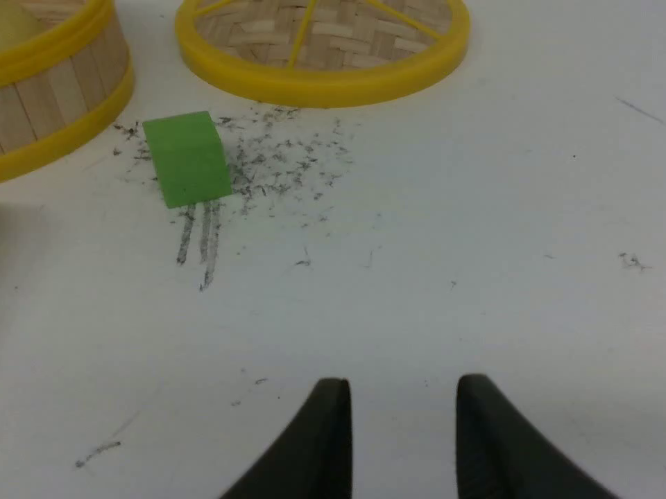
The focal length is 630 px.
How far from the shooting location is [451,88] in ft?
1.32

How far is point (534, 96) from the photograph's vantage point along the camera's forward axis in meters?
0.39

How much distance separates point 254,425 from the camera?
22.9 cm

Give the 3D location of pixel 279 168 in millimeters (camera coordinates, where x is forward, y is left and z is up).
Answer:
(344, 29, 44)

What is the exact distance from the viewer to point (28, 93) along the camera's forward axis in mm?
335

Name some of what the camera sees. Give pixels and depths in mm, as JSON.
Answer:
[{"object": "steamer wall", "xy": [24, 90], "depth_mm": 333}]

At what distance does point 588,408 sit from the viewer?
23.0cm

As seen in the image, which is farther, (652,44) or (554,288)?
(652,44)

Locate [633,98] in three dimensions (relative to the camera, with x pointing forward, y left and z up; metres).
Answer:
(0.387, -0.187, 0.094)

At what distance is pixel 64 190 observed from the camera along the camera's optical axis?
0.33m

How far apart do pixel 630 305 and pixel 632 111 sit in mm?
165

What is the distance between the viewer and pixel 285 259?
29.1 centimetres

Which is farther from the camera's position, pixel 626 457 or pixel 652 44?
pixel 652 44

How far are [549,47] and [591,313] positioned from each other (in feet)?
0.81

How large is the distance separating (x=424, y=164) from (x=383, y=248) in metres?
0.07

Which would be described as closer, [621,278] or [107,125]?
[621,278]

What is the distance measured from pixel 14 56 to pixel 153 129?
7.8 cm

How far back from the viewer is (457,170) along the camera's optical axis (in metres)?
0.34
